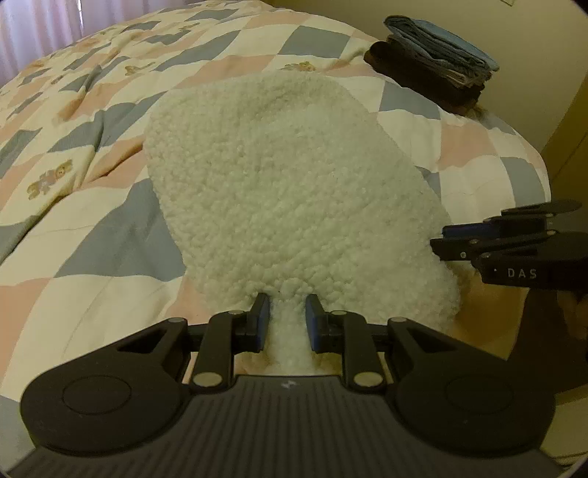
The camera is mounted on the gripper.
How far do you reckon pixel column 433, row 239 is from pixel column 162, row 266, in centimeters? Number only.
22.1

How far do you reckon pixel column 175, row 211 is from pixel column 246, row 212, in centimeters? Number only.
4.9

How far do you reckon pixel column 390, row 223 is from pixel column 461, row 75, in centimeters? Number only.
45.1

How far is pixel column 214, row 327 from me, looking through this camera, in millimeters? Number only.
91

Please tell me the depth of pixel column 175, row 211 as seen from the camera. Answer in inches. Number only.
6.7

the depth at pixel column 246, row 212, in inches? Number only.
6.6

